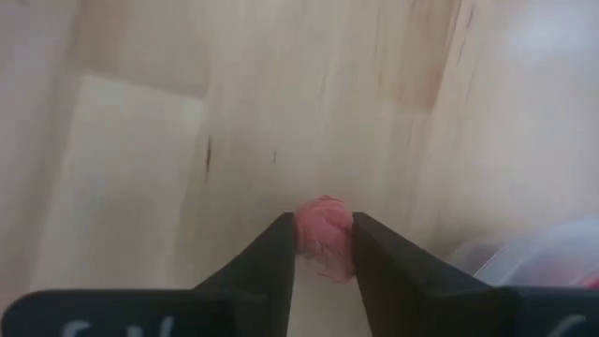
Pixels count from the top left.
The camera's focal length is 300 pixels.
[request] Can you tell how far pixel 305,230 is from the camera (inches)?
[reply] As far as I can tell, pixel 305,230 is 4.1 inches from the camera.
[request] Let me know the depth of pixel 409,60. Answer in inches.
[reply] The camera is separated from pixel 409,60 by 5.1 inches.
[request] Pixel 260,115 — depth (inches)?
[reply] Pixel 260,115 lies at roughly 4.5 inches from the camera.
